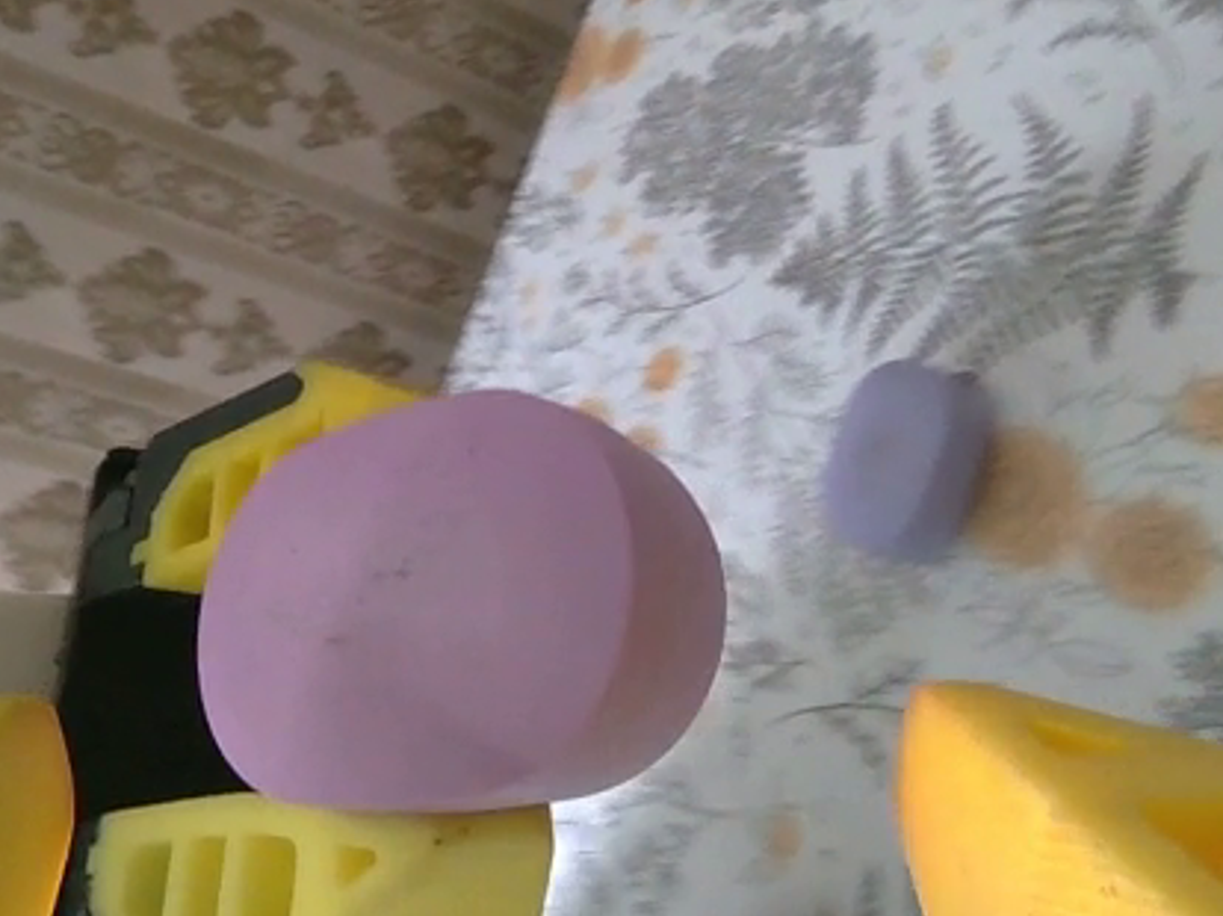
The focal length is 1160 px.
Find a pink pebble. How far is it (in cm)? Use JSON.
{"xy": [465, 616], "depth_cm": 10.7}
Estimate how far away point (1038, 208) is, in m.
0.35
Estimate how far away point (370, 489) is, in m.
0.12
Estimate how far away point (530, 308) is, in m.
0.59
